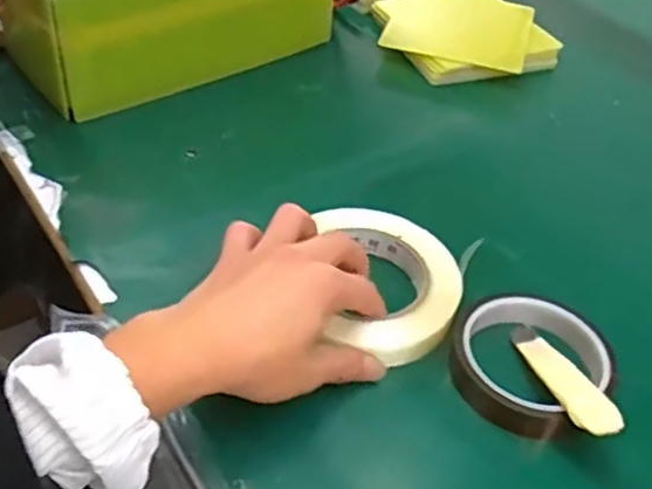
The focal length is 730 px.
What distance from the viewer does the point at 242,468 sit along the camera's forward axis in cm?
38.4

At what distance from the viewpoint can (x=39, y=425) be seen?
1.031ft

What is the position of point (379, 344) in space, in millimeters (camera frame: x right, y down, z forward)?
(31, 59, 437)

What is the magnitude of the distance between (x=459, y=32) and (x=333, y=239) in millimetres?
363

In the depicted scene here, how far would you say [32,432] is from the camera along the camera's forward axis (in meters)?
0.312

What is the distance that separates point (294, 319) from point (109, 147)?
29.4 centimetres

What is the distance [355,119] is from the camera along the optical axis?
63.4 centimetres

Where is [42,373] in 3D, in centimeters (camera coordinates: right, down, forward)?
(-13.0, 5.9, 32.8)

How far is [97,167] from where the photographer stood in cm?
56.0

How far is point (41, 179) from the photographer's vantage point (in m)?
0.552

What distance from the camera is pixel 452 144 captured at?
0.619 metres

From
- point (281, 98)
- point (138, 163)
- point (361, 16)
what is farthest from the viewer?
point (361, 16)

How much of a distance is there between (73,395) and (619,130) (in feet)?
1.697

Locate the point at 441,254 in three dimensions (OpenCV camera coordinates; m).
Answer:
(0.075, 0.006, 0.484)

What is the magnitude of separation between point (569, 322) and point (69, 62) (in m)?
0.418

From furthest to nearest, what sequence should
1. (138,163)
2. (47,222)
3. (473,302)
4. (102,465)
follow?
1. (138,163)
2. (47,222)
3. (473,302)
4. (102,465)

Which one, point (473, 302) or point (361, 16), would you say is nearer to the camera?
point (473, 302)

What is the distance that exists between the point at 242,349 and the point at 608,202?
0.360 meters

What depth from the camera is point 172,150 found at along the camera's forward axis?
584 millimetres

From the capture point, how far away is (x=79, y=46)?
56.7 cm

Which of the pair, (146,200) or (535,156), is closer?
(146,200)

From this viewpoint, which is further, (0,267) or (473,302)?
(0,267)

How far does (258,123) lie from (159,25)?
4.50 inches
